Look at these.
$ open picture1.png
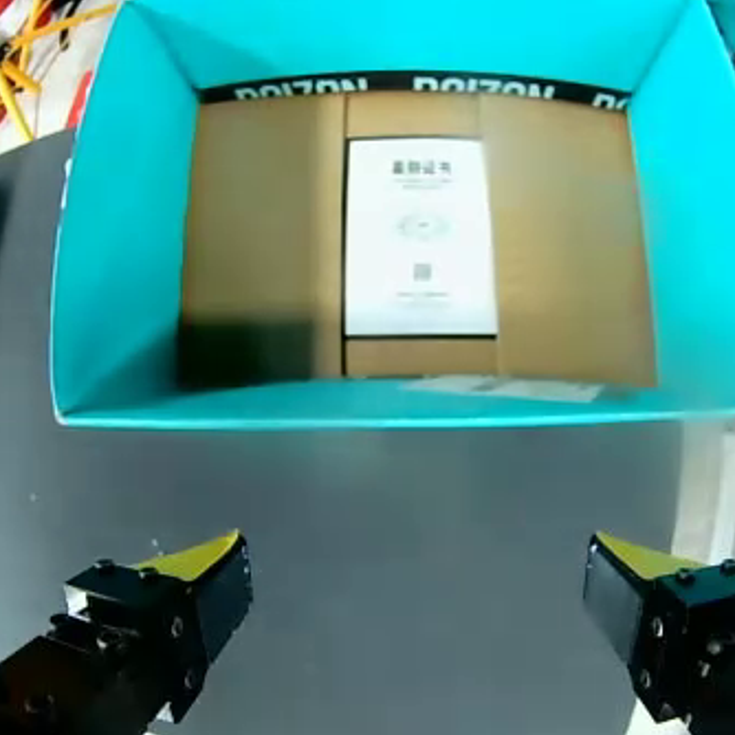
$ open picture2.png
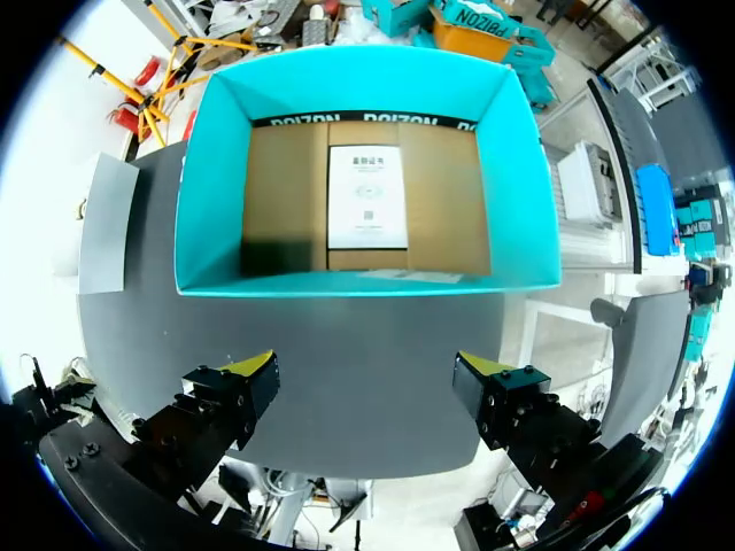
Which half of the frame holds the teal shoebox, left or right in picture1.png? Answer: left
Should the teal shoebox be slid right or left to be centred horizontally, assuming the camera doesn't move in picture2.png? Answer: right
